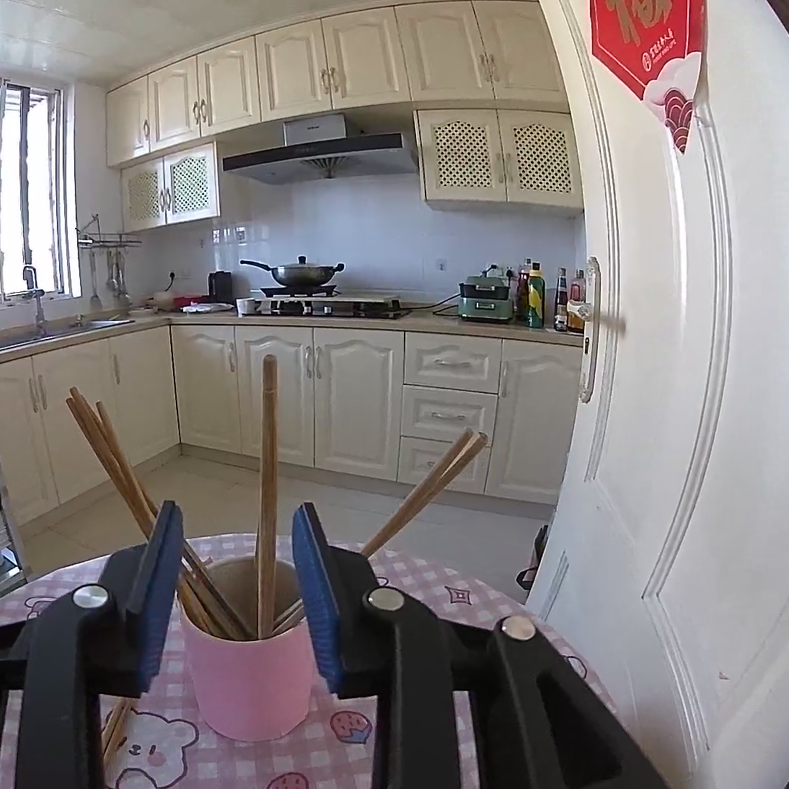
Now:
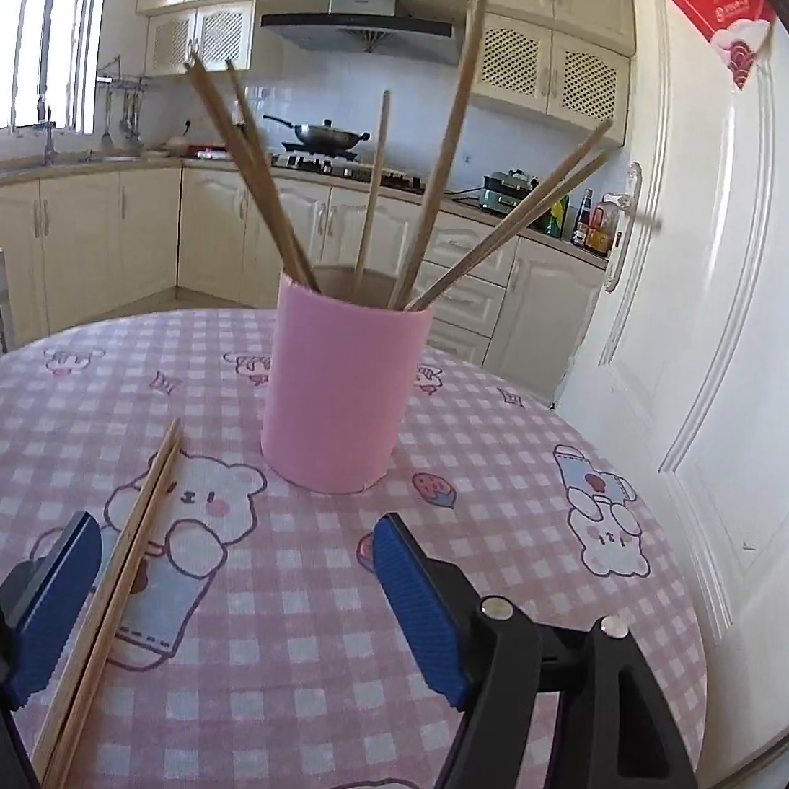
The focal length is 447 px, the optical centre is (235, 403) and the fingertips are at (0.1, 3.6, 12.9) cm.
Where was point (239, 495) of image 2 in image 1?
[175, 747]
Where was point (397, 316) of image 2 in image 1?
[268, 641]
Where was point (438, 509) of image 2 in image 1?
[350, 746]
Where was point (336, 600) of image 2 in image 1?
out of view
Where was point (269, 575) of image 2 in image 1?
out of view
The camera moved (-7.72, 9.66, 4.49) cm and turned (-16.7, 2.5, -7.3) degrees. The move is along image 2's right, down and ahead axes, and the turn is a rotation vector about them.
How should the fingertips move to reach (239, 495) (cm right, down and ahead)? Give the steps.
In image 1: (175, 747)
Lens distortion: too large to triangulate
Depth ≈ 23.5 cm
Right of the camera = (x − centre x) × depth / focal length = (239 − 235) × 23.5 / 447 = 0.2 cm
Down from the camera = (y − centre y) × depth / focal length = (495 − 403) × 23.5 / 447 = 4.8 cm
From the fingertips = (right, down, depth) − fingertips = (0.2, 4.8, 23.5) − (0.1, 3.6, 12.9) = (0.1, 1.2, 10.6) cm
Between the fingers? no
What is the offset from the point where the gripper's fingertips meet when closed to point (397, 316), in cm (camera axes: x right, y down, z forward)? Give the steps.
In image 1: (268, 641)
Lens distortion: too large to triangulate
Depth ≈ 18.3 cm
Right of the camera ≈ 7.0 cm
Down from the camera ≈ -3.8 cm
From the fingertips = (right, down, depth) − fingertips = (7.0, -3.8, 18.3) − (0.1, 3.6, 12.9) = (6.9, -7.4, 5.4) cm
Between the fingers? no
